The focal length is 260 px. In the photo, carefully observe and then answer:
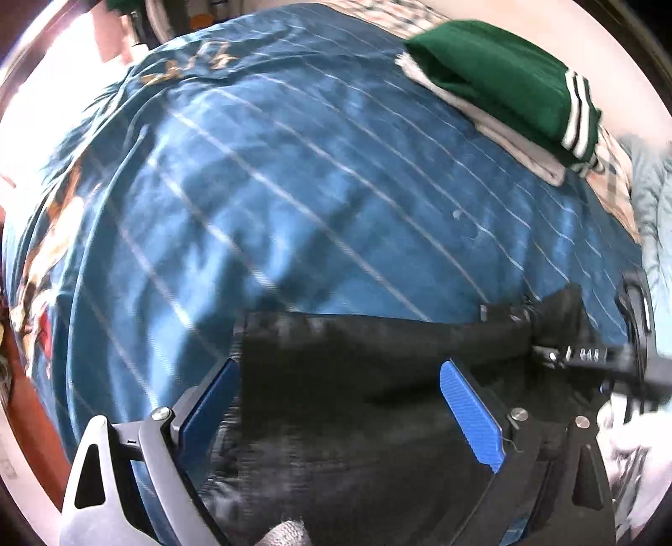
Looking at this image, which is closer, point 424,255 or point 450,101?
point 424,255

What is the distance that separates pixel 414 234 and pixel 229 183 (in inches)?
7.62

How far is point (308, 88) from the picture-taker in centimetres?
28.3

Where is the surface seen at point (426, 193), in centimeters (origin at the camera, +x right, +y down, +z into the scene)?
(10.0, -10.2, 26.9)

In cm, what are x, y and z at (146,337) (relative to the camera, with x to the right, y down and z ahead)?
(-16.5, 4.5, 17.5)

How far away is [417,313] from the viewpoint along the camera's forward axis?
0.231 m

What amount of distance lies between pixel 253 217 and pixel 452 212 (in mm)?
213

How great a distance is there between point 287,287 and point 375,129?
0.736ft

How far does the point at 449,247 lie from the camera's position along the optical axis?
0.256 m

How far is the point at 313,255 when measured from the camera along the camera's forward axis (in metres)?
0.225

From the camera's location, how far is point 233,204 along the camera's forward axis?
0.224 meters

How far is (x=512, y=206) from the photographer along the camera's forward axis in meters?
0.289

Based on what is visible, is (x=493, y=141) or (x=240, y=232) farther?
(x=493, y=141)

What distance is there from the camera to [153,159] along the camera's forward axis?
0.737ft

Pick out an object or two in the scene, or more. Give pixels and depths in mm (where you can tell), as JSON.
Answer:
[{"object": "plaid sheet", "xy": [613, 184]}, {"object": "black leather jacket", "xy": [357, 378]}, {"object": "pale garment", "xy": [655, 201]}, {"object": "blue striped bedspread", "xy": [293, 188], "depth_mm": 239}]

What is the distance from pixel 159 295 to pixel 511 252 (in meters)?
0.384

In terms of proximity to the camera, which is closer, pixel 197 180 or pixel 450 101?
pixel 197 180

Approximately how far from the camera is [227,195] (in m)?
0.225
